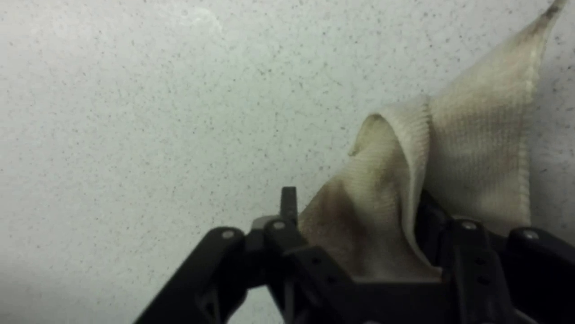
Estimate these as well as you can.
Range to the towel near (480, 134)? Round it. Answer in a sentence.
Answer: It's roughly 14 cm from the lens.
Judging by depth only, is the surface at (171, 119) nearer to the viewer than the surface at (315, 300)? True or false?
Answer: False
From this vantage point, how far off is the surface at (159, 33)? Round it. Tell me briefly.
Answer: About 22 cm.
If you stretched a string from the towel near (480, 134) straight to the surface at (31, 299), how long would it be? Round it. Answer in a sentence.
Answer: It's about 44 cm.
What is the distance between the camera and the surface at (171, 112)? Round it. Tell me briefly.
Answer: Close to 24 cm.
